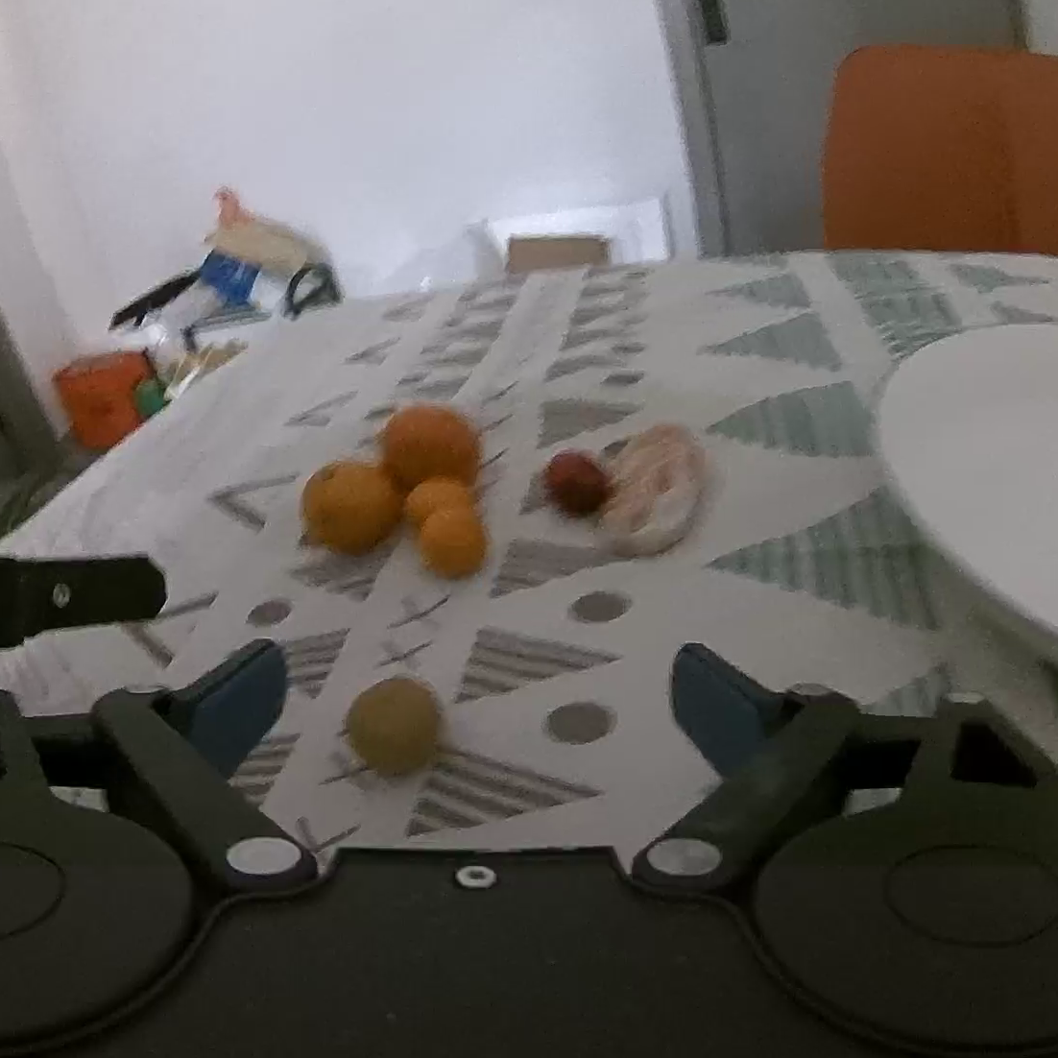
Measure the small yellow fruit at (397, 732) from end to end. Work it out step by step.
True span ~ 2.8 cm
Endpoints: (374, 682), (417, 773)
Apparent span = sqrt((417 - 374)**2 + (773 - 682)**2) = 101 px
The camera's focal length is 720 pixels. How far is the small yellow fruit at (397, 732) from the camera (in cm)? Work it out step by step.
Distance from the camera = focal length * true span / apparent span = 720 * 2.8 / 101 = 20.0 cm
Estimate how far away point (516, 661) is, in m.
0.22
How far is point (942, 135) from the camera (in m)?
0.56
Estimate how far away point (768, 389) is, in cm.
30.7
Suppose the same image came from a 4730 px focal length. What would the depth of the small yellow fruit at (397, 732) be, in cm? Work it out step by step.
Distance from the camera = focal length * true span / apparent span = 4730 * 2.8 / 101 = 131.1 cm
